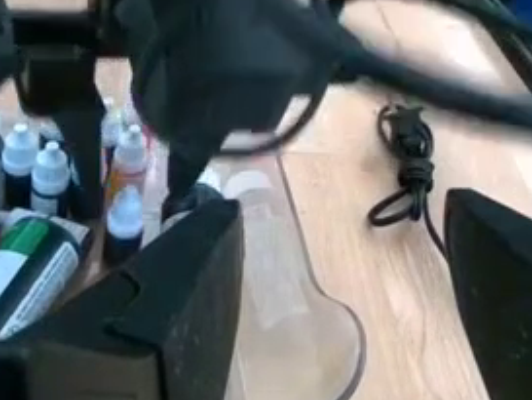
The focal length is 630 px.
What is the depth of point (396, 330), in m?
0.324
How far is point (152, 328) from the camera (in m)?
0.061
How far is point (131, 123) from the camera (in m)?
0.337
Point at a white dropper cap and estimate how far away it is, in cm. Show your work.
Location: (20, 151)
Opposite edges: (20, 123), (20, 174)
Size in pixels = 174 - 123 = 51 px
Real size ≈ 2.6 cm
Depth = focal length · real size / size in pixels = 630 · 2.6 / 51 = 32.1 cm
